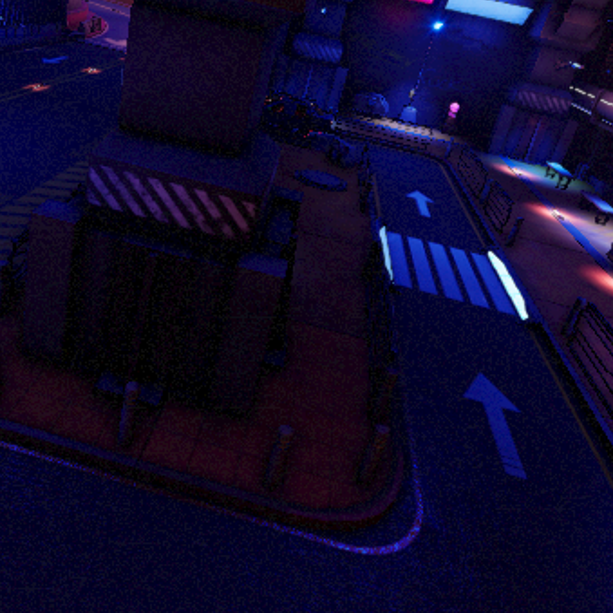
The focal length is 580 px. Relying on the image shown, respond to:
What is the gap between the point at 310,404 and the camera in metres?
10.6

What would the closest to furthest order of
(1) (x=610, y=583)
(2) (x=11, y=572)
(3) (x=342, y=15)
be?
(2) (x=11, y=572) → (1) (x=610, y=583) → (3) (x=342, y=15)

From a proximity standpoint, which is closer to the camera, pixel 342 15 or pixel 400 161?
pixel 400 161

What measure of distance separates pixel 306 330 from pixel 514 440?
4.37 m

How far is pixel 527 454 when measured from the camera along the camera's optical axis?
11.5 meters

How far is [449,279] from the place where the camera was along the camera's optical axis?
17.3 m

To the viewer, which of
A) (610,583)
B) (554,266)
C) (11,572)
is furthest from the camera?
(554,266)

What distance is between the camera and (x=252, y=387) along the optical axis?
9.56 m

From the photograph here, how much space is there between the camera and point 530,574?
9209 millimetres

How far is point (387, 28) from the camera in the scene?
33.7 meters

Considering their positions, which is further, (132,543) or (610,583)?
(610,583)

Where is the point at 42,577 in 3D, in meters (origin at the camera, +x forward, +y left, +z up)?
(6.97, 3.13, -3.13)

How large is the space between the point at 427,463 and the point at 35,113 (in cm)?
1980

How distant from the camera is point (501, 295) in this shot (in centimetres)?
1726

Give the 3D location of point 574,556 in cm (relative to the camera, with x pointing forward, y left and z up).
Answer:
(974, -386, -357)

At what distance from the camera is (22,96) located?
22882 millimetres

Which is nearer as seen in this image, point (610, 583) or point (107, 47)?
point (610, 583)

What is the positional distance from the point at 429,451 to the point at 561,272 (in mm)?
11146

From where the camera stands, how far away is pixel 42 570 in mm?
7037

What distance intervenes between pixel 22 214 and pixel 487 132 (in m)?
28.3

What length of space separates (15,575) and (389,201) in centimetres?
1817

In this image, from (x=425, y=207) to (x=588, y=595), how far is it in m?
15.6

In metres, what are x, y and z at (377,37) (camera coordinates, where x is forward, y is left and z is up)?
(33.99, -4.24, 16.50)
